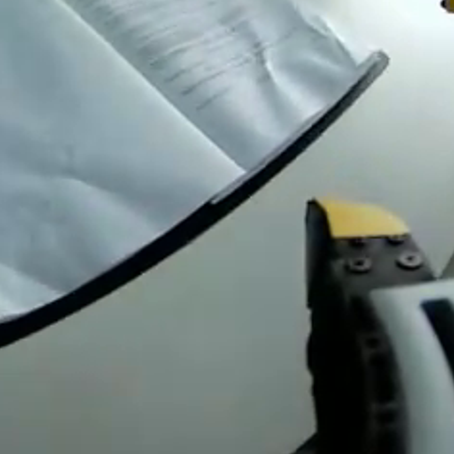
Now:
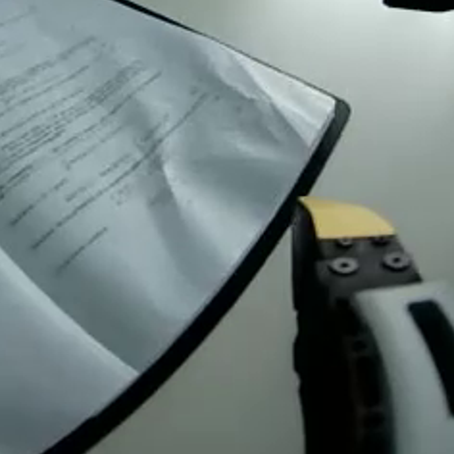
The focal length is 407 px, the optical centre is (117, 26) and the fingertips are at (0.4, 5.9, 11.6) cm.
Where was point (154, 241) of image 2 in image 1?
[259, 100]
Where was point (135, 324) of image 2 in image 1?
[246, 142]
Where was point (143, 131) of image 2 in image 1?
[253, 42]
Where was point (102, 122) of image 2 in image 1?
[226, 34]
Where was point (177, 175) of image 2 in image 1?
[274, 69]
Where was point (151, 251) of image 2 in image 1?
[257, 104]
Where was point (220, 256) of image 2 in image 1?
[299, 114]
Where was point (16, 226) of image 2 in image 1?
[171, 82]
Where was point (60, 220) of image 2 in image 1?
[200, 81]
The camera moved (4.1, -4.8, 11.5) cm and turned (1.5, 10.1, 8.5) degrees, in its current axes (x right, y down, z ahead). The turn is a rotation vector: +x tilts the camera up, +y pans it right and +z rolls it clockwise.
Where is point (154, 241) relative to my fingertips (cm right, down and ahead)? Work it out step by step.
Match in image 1: (259, 100)
Lens distortion: too large to triangulate
Estimated depth ≈ 15.9 cm
Right of the camera ≈ 1.7 cm
Down from the camera ≈ 9.4 cm
Offset = (right, down, depth) - fingertips = (1.7, 9.4, 15.9) - (0.4, 5.9, 11.6) = (1.3, 3.5, 4.3) cm
Is that point where the fingertips would close? no
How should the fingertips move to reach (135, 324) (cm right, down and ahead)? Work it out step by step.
Match in image 1: (246, 142)
Lens distortion: too large to triangulate
Estimated depth ≈ 12.8 cm
Right of the camera ≈ 0.7 cm
Down from the camera ≈ 11.7 cm
Offset = (right, down, depth) - fingertips = (0.7, 11.7, 12.8) - (0.4, 5.9, 11.6) = (0.3, 5.8, 1.2) cm
Is that point where the fingertips would close? no
